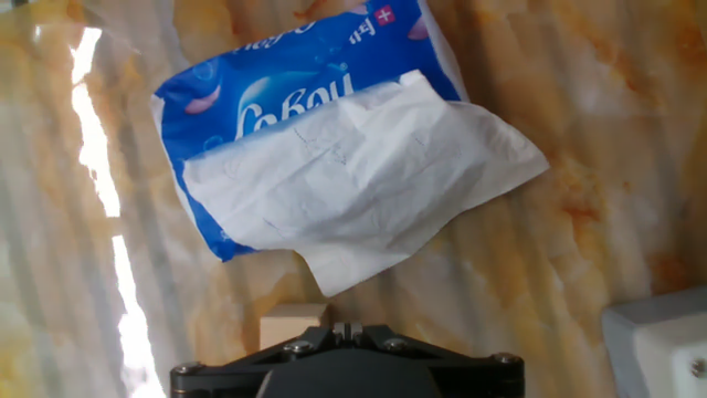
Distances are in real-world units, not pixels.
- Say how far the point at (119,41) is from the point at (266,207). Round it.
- 14 cm
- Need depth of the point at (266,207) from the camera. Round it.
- 23 cm
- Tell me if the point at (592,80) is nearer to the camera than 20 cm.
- nope
